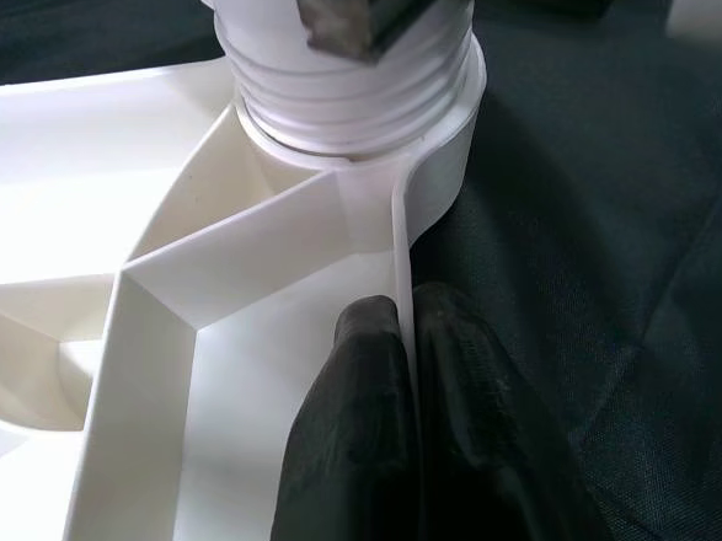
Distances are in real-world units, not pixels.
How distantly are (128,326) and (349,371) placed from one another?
0.078m

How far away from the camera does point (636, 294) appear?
133 millimetres

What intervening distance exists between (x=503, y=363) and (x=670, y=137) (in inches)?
5.40

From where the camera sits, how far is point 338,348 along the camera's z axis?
75 mm

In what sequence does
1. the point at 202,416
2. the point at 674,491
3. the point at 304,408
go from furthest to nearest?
the point at 202,416 > the point at 674,491 > the point at 304,408

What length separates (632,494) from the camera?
4.27 inches

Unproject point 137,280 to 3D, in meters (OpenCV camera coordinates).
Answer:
(-0.056, 0.003, 0.126)

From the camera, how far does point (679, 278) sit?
0.442 ft

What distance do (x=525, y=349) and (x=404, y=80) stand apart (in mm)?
73

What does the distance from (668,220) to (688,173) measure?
21mm

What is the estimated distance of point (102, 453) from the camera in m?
0.102

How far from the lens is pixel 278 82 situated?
10.0 cm

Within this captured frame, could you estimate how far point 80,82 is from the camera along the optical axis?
155 millimetres

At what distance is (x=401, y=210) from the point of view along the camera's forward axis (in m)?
0.111

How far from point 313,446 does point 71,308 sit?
0.344 ft

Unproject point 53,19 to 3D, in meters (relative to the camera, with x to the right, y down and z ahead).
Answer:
(-0.152, -0.124, 0.248)

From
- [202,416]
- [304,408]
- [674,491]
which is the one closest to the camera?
[304,408]

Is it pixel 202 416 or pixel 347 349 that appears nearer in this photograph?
pixel 347 349

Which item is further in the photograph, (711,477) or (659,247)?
(659,247)

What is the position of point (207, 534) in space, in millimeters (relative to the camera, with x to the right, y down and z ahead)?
(-37, 64, 121)

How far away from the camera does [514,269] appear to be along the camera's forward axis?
0.141m

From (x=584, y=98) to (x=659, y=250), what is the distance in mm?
63
